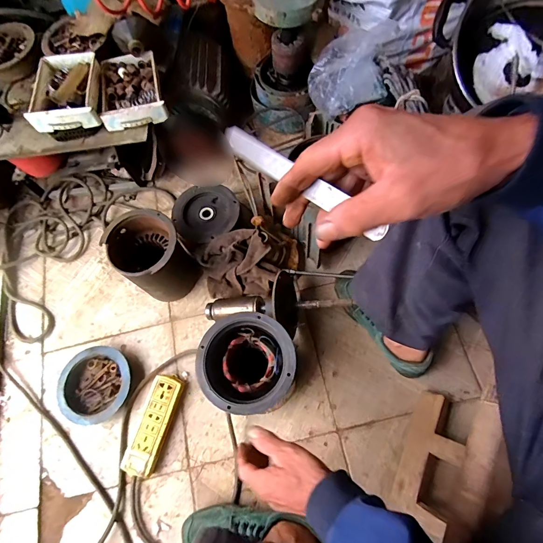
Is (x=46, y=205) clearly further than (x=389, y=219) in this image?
Yes

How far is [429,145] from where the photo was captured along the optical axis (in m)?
0.197

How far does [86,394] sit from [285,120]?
31.54 inches

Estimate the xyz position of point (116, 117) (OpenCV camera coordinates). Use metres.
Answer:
(-0.314, -0.311, 0.694)

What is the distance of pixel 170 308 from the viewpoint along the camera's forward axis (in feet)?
2.630

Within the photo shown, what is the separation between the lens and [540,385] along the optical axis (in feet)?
1.150

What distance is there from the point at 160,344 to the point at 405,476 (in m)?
0.555

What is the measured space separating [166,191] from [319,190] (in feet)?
2.480

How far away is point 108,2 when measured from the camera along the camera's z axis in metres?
0.752

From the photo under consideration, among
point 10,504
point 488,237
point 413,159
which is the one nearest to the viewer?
point 413,159

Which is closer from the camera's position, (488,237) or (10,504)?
(488,237)

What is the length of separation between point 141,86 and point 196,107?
5.58 inches

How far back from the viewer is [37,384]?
0.765 metres

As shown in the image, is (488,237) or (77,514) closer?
(488,237)

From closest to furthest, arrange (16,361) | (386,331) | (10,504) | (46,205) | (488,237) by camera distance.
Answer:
(488,237) < (386,331) < (10,504) < (16,361) < (46,205)

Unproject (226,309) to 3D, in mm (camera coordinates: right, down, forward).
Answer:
(-98, 82, 743)

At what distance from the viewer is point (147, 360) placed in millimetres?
758

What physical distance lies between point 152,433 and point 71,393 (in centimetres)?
20.9

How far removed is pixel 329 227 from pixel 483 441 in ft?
1.372

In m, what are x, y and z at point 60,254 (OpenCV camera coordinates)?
(-0.538, -0.045, 0.878)

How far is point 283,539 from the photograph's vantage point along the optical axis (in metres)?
0.524

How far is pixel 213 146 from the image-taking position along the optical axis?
35.79 inches

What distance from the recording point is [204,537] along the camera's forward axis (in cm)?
47.3
